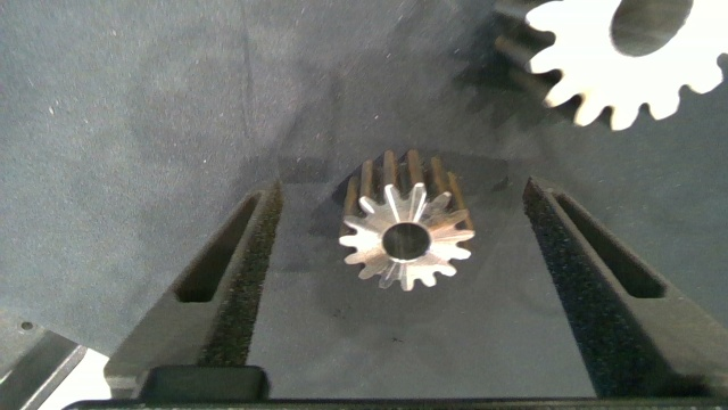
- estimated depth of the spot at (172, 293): 0.08 meters
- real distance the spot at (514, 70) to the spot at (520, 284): 0.09 meters
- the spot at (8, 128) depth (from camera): 0.12 meters
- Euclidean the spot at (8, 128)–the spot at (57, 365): 0.21 meters
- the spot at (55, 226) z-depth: 0.15 meters
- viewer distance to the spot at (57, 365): 0.25 meters
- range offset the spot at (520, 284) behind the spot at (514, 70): 0.05 meters
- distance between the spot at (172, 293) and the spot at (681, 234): 0.17 meters
